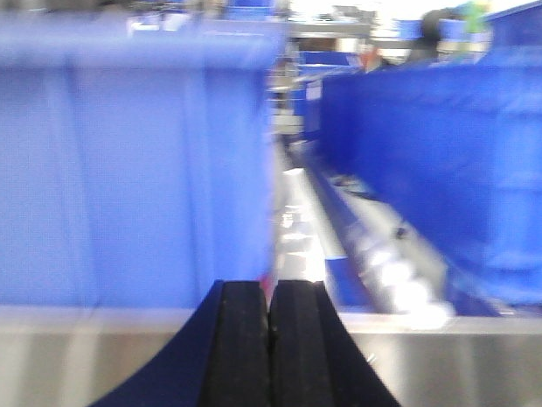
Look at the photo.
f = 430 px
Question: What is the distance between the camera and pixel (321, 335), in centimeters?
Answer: around 8.8 centimeters

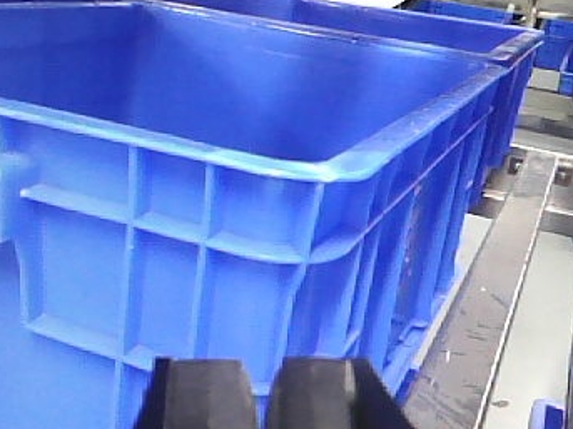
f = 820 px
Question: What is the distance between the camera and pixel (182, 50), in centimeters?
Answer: around 66.9 centimeters

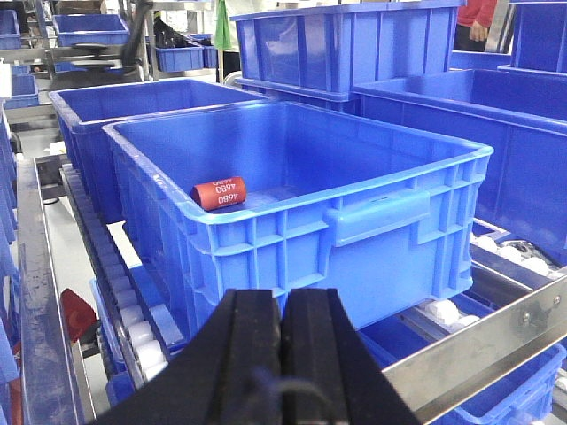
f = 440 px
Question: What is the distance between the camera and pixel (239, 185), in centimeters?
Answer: around 69.1 centimeters

